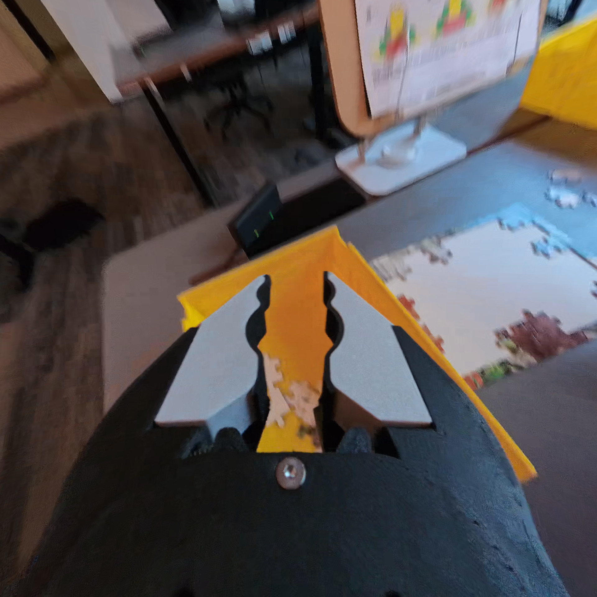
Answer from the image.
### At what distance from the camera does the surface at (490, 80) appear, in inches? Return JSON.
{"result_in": 14.6}

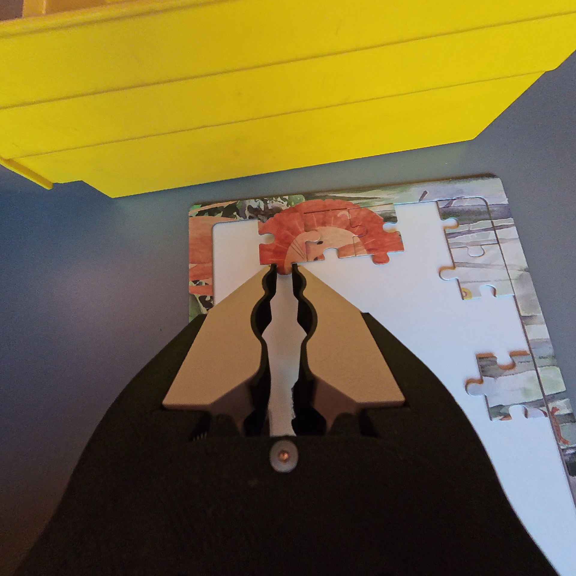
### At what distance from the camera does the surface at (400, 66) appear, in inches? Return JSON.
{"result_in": 4.2}

